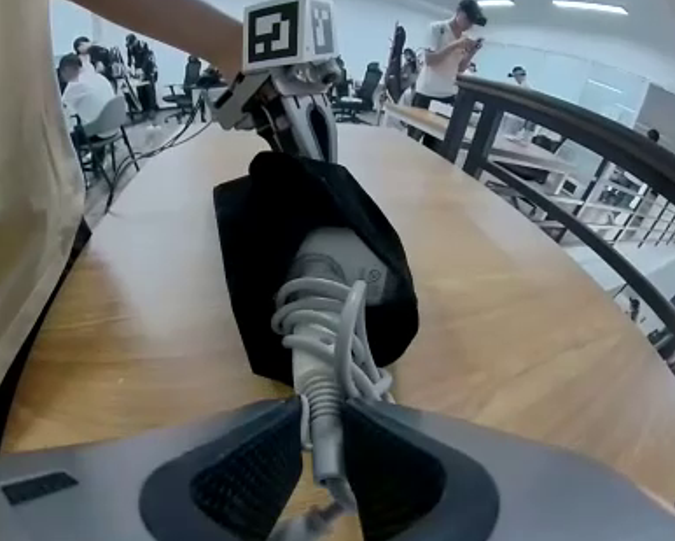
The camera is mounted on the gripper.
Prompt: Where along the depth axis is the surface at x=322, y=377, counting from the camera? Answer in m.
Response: 0.113m

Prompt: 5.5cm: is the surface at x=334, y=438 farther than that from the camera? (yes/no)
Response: yes

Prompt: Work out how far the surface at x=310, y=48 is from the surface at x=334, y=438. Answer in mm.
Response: 279mm

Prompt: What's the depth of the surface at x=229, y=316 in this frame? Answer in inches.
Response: 9.2in

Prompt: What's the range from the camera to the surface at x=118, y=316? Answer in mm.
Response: 208mm

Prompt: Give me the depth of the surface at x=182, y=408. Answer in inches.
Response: 6.5in

